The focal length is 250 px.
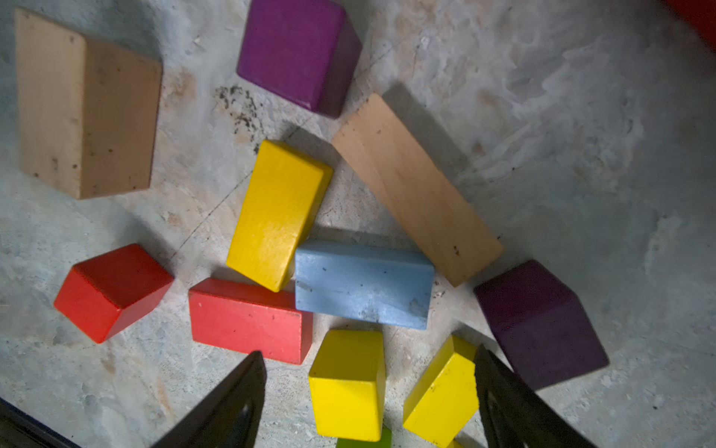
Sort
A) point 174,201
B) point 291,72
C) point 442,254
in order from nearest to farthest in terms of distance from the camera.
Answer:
point 291,72, point 442,254, point 174,201

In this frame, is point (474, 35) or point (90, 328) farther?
point (90, 328)

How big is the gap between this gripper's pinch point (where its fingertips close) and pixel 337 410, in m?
0.03

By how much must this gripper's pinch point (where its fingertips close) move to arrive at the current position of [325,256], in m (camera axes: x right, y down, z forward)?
(-0.017, -0.036, 0.014)

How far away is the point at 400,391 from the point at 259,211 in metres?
0.12

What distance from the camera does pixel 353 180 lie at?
114 mm

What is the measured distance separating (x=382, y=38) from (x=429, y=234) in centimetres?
7.4

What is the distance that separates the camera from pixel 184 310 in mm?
147

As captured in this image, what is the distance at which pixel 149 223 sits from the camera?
5.36 inches

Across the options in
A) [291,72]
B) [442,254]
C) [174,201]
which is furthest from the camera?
[174,201]

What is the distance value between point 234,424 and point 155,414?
0.15 meters

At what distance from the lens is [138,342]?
0.16m

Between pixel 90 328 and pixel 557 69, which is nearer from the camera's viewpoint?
pixel 557 69

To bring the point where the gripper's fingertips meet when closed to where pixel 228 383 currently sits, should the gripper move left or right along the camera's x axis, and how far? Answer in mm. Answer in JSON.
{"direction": "left", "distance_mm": 43}

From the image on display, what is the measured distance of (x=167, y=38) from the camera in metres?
0.11

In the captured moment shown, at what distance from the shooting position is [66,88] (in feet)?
0.30

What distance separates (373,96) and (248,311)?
107 millimetres

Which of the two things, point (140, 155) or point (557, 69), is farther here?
point (140, 155)

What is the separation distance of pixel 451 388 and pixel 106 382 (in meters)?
0.23

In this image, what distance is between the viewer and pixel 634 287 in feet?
0.35

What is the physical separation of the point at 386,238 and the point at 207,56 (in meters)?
0.11

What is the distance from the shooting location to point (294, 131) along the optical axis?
11.3 cm

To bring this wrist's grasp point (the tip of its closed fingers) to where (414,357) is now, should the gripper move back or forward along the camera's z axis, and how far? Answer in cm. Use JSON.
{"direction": "forward", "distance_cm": 3.7}

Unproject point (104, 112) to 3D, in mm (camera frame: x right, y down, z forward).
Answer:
(-103, -40, 100)

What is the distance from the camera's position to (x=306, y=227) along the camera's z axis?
0.11m

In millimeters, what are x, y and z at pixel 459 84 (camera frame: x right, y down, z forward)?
(37, -50, 99)

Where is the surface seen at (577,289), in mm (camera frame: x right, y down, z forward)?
(94, 28, 111)
